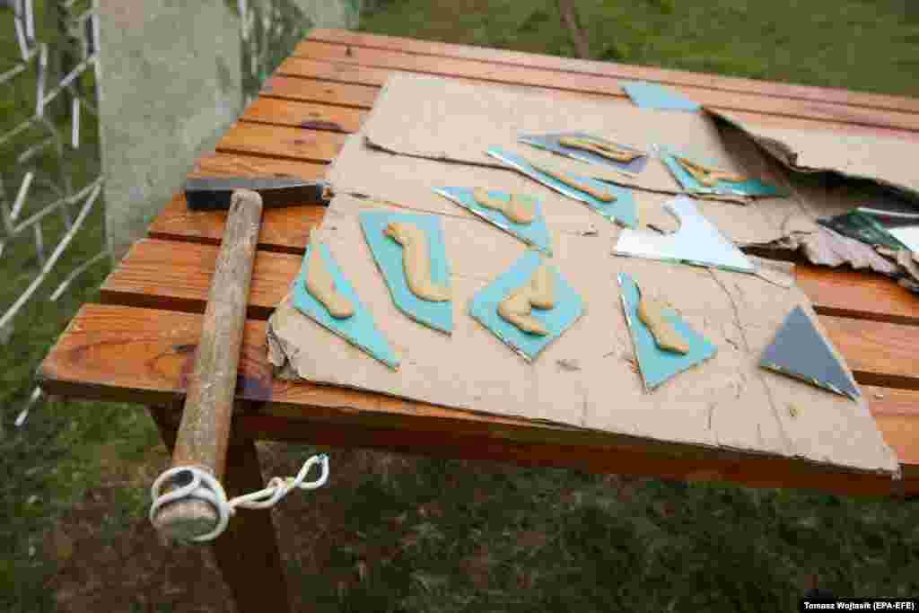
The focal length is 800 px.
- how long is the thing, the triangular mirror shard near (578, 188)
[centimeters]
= 15.6
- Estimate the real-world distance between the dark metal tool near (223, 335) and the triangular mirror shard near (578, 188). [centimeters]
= 38.1
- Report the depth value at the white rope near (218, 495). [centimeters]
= 44.8
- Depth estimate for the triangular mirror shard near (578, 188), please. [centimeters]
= 77.0
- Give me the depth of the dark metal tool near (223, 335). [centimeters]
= 54.3
